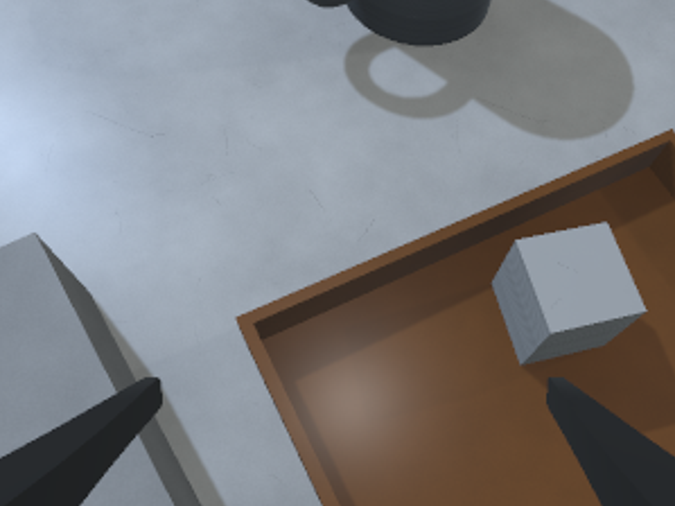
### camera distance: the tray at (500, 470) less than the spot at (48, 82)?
Yes

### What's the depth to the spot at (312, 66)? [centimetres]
About 31.3 cm

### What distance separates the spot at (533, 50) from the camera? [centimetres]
About 32.1 cm

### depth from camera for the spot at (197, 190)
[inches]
About 11.0 in

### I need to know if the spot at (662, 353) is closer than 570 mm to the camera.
Yes

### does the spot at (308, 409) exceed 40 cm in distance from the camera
No

